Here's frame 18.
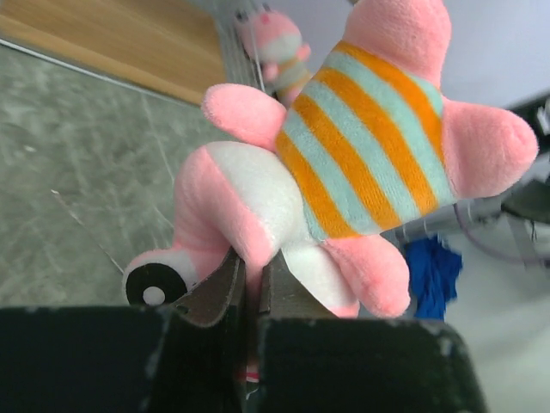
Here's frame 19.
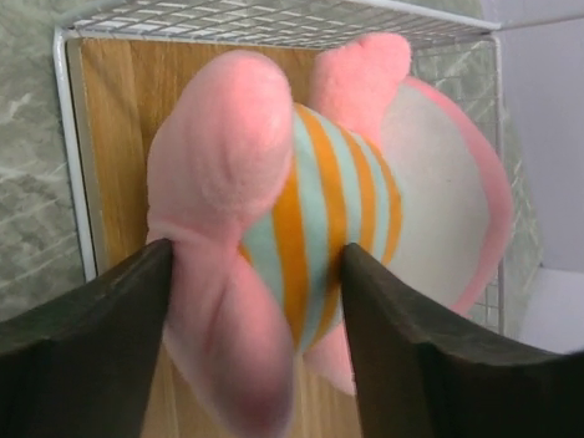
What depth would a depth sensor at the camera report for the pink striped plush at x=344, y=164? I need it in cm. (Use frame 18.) 13.1 centimeters
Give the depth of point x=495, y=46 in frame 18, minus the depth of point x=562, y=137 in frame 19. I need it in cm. 10.4 centimeters
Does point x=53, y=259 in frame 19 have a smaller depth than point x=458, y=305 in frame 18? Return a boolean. True
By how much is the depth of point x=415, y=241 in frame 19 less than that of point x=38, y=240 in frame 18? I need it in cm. 10.6 centimeters
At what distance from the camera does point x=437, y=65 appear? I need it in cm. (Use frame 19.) 38.2 centimeters
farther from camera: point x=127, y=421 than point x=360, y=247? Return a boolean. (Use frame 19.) False
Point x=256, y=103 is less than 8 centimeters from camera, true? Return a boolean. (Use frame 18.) False
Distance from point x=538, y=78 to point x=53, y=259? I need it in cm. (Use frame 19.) 47.7 centimeters
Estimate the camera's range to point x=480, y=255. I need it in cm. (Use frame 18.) 94.3 centimeters
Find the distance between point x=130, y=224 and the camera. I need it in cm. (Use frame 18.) 35.0 centimeters
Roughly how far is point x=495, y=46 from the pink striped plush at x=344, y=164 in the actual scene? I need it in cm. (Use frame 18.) 69.1 centimeters
